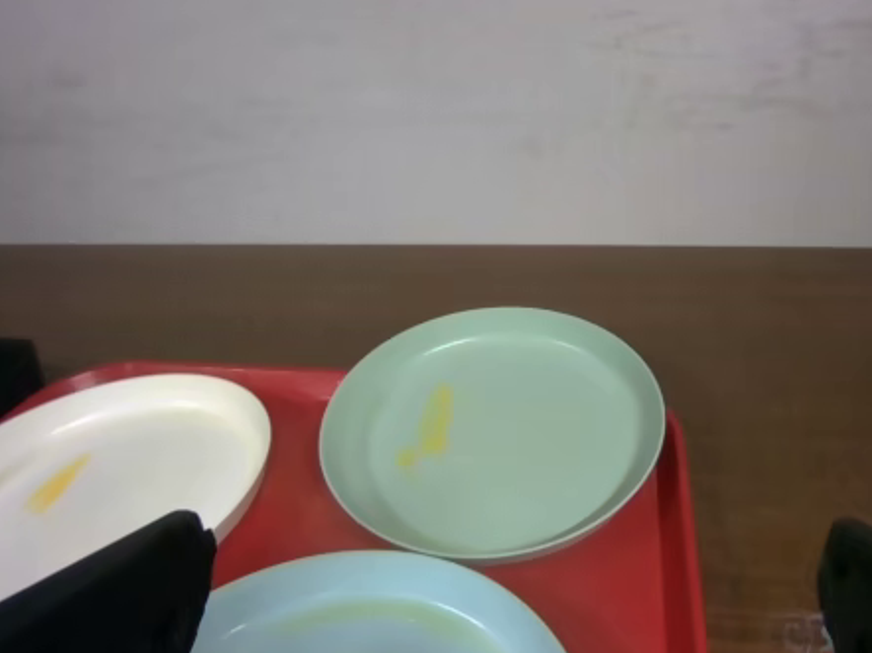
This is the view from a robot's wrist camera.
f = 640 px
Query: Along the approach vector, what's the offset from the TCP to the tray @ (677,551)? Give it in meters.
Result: 0.145 m
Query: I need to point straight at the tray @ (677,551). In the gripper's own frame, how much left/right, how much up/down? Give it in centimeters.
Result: Right: 7.4 cm / down: 14.5 cm
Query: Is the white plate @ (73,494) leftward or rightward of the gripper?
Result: Left
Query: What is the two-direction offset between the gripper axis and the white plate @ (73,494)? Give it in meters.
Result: Left: 0.244 m / down: 0.166 m
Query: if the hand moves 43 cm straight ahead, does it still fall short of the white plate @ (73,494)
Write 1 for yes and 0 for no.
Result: 0
